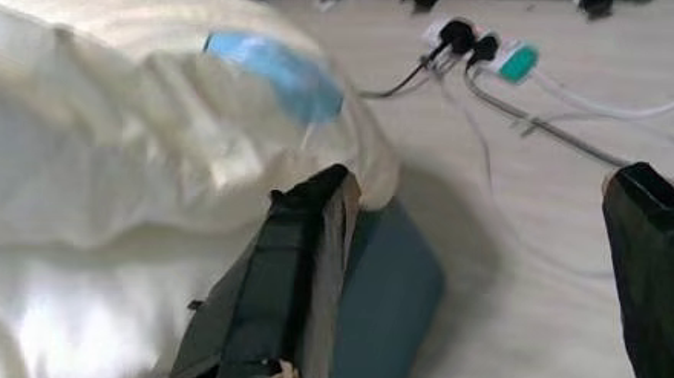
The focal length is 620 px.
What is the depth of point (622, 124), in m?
0.743
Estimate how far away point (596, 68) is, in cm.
80.9
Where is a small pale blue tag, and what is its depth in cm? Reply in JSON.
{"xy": [310, 95], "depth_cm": 35.5}
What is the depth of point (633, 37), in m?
0.820
